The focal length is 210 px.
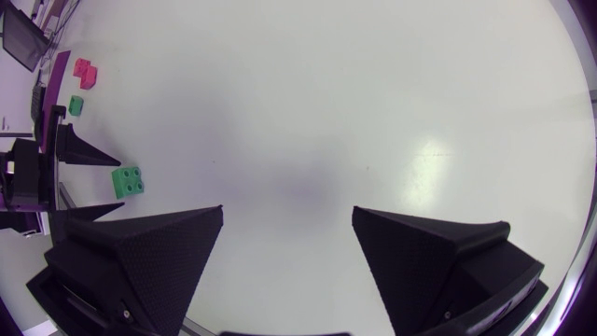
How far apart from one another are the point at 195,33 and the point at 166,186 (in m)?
0.165

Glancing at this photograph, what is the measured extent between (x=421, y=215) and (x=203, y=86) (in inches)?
8.85

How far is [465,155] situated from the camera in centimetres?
13.9

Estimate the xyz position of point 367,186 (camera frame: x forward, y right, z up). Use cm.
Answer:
(15.7, 5.9, -2.3)

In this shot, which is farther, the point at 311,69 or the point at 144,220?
the point at 311,69

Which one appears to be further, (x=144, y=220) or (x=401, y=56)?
(x=401, y=56)

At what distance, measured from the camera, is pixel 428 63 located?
0.142 metres

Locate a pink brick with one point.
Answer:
(90,73)

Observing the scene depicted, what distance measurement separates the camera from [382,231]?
7.8 centimetres

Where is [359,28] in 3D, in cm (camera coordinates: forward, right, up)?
(15.2, 5.9, 11.1)

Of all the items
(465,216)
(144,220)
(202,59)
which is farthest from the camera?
(202,59)

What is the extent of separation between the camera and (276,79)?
167mm

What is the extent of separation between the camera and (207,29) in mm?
179

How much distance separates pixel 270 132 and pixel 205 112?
66mm

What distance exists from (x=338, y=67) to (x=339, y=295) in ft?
0.657

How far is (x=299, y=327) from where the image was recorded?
172 millimetres

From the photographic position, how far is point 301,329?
0.172m

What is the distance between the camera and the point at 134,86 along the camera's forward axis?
201 mm
